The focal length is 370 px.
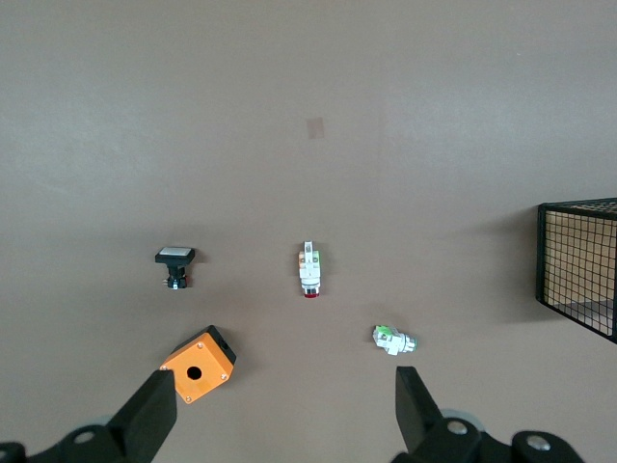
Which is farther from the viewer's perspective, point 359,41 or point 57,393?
point 57,393

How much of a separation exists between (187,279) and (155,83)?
0.293 m

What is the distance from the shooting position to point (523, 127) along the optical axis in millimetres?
550

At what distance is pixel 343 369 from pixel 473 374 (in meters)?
0.216

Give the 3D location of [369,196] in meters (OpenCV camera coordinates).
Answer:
(0.088, -0.059, 0.564)

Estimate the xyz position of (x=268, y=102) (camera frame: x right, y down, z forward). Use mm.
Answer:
(-62, -193, 541)

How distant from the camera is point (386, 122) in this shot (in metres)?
0.547

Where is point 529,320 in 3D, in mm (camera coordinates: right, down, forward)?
(352, 137, 599)

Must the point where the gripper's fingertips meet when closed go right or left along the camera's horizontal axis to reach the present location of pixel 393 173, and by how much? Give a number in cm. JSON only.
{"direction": "right", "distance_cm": 13.3}

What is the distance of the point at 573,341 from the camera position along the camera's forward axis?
605mm

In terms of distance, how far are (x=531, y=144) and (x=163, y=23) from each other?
0.563 meters

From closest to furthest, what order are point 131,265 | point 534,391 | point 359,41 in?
point 359,41, point 131,265, point 534,391

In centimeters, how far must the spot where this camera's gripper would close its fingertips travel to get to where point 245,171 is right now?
43.2

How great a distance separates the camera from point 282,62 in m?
0.532

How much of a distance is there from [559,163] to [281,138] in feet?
1.381

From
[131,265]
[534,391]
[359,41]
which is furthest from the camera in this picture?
[534,391]

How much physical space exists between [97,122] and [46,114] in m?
0.074

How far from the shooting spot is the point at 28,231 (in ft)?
1.860

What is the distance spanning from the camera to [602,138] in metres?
0.554

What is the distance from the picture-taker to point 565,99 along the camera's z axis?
21.43 inches

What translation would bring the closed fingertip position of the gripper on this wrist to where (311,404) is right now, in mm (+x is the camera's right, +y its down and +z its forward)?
(11, 219, 455)

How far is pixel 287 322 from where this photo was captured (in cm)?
59.6

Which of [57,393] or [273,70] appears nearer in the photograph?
[273,70]

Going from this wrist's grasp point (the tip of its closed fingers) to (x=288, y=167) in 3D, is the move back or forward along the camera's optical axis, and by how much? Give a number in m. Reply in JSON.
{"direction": "forward", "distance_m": 0.392}

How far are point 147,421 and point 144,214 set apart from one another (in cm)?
49.4

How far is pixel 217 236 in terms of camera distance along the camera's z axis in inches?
22.54
